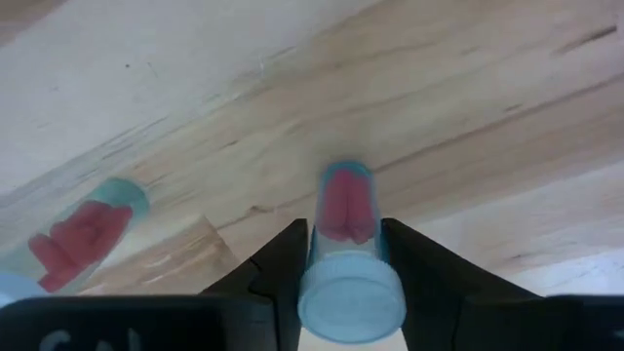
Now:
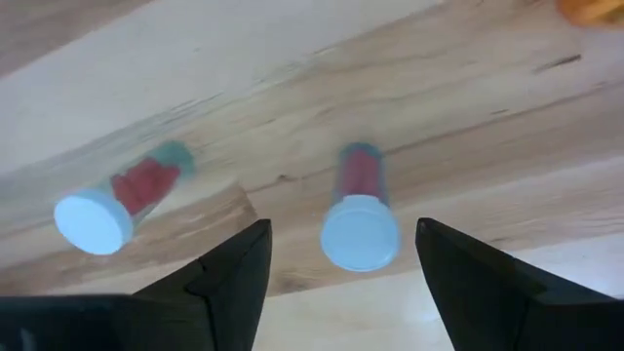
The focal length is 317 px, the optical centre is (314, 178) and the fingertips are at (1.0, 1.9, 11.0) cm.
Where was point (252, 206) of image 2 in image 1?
[224, 243]
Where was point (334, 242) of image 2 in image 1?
[317, 315]
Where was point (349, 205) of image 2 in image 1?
[335, 268]
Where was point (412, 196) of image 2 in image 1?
[410, 217]
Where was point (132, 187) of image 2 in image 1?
[60, 249]
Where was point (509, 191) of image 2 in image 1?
[529, 201]
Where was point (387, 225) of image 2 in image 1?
[385, 290]
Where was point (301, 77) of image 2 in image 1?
[263, 87]
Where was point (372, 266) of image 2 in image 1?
[371, 336]
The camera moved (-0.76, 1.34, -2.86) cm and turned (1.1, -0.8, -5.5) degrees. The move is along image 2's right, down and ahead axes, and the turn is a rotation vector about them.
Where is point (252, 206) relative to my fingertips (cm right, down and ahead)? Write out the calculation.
Match in image 1: (224, 243)
Lens distortion: small
With the camera's turn undone = (224, 243) rotated by (-1.1, 0.8, 5.5) degrees = (222, 240)
Shift in y = 240 - 206 = 34 px
Pixels from centre = 240 - 178 = 62 px
Depth = (focal length * move down - pixels from centre * move ahead) / shift = (317 * 1.34 - 62 * (-2.86)) / 34 = (424.78 - (-177.32)) / 34 = 602.1 / 34 = 17.7 cm
Right of the camera = (x - centre x) * depth / focal length = (252 - 314) * 17.7 / 317 = -3.5 cm
Down from the camera = (y - centre y) * depth / focal length = (206 - 178) * 17.7 / 317 = 1.6 cm
Offset = (right, down, depth) - fingertips = (-3.5, 1.6, 17.7) - (1.0, 1.9, 11.0) = (-4.5, -0.3, 6.7) cm
Between the fingers? no
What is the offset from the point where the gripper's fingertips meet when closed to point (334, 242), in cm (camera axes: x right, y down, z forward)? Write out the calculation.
Match in image 1: (317, 315)
Lens distortion: small
With the camera's turn undone = (317, 315) rotated by (-1.1, 0.8, 5.5) degrees = (308, 322)
Shift in y = 322 - 242 = 80 px
Pixels from centre = 322 - 178 = 144 px
Depth = (focal length * move down - pixels from centre * move ahead) / shift = (317 * 1.34 - 144 * (-2.86)) / 80 = (424.78 - (-411.84)) / 80 = 836.62 / 80 = 10.5 cm
Right of the camera = (x - centre x) * depth / focal length = (334 - 314) * 10.5 / 317 = 0.7 cm
Down from the camera = (y - centre y) * depth / focal length = (242 - 178) * 10.5 / 317 = 2.1 cm
Offset = (right, down, depth) - fingertips = (0.7, 2.1, 10.5) - (1.0, 1.9, 11.0) = (-0.3, 0.2, -0.5) cm
Between the fingers? yes
